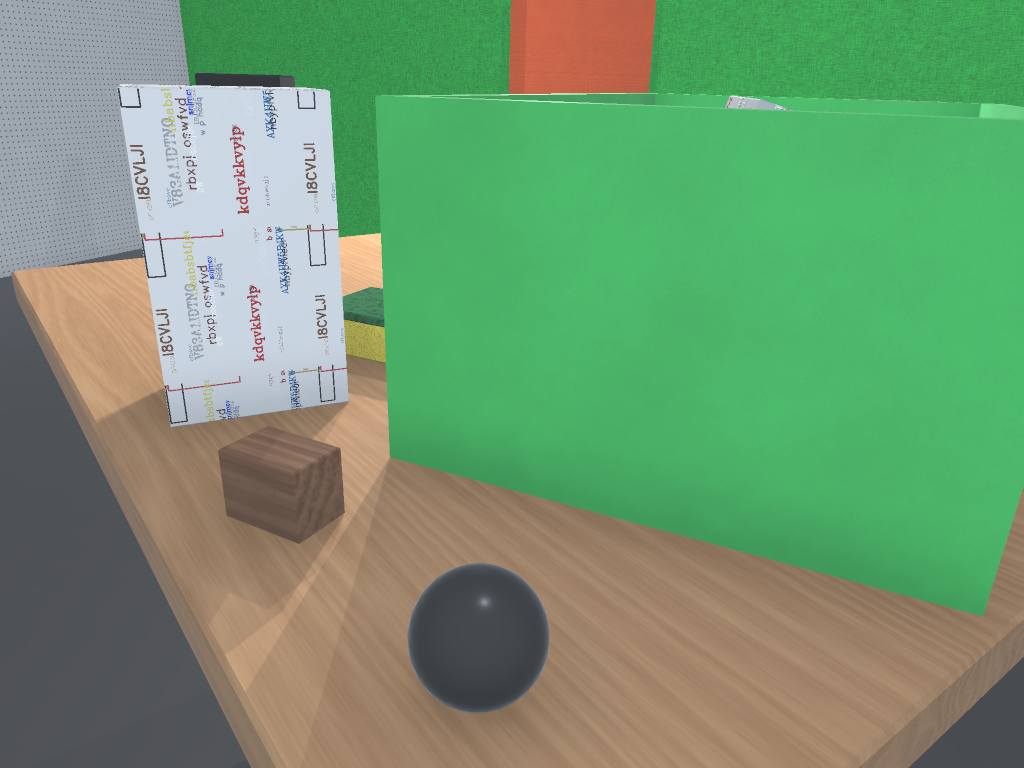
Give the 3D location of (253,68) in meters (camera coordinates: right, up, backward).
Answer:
(-1.216, 1.484, -3.568)

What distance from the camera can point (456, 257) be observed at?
32.6 centimetres

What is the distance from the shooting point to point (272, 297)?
0.404 m

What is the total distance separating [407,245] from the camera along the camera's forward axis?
0.335 m

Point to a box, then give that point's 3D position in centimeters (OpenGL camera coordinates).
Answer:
(239, 246), at (-14.0, 7.0, -38.8)

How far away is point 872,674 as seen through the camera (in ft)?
0.813

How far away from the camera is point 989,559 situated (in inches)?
10.60

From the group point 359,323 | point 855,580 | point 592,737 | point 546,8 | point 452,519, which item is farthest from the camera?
point 546,8

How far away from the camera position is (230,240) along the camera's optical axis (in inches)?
15.18

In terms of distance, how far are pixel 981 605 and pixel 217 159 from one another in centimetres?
37.9

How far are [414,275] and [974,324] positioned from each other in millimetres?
217

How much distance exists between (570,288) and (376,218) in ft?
11.105

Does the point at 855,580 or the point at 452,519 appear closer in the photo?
the point at 855,580

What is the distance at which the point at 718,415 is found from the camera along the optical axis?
0.973 feet

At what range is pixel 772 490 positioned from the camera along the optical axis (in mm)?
297

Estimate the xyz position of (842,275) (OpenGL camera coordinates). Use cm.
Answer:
(11.3, 3.7, -26.0)

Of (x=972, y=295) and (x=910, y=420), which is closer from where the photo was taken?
(x=972, y=295)

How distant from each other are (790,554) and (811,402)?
0.065 m
